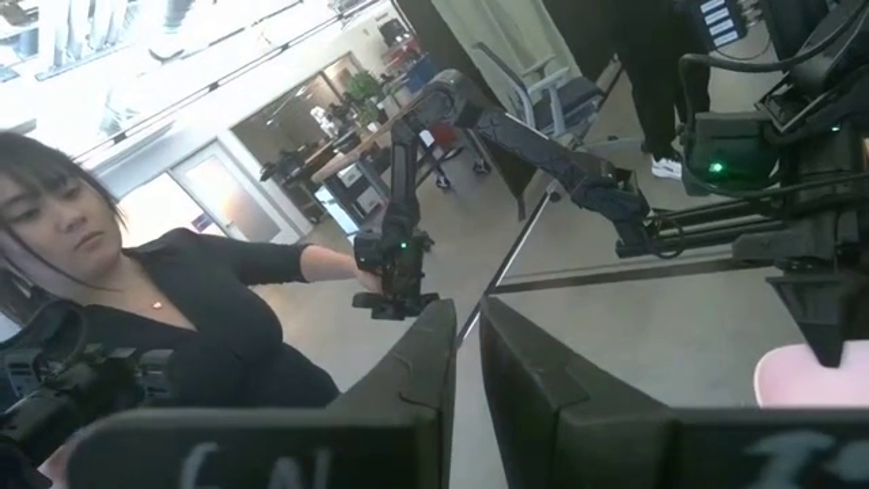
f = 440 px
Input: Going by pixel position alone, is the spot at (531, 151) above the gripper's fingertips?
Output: Yes.
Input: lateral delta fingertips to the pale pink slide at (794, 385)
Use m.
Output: Right: 0.297 m.
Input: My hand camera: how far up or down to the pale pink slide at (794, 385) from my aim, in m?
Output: Down: 0.187 m.
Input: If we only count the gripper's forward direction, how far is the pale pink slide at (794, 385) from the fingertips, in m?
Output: About 0.207 m.
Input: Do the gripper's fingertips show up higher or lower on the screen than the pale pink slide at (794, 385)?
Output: Higher.
